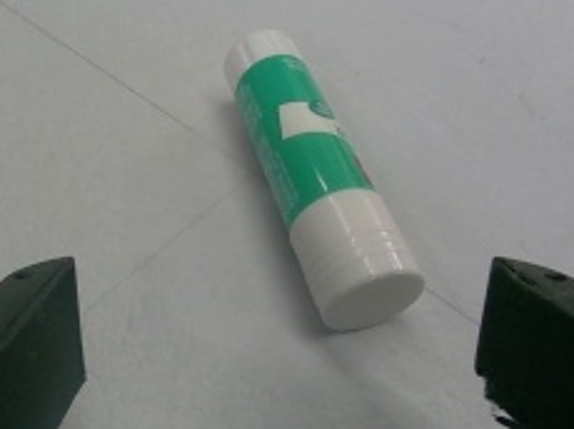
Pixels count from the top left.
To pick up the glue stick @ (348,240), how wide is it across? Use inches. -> About 0.9 in.
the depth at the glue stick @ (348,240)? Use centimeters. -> About 12.5 cm.
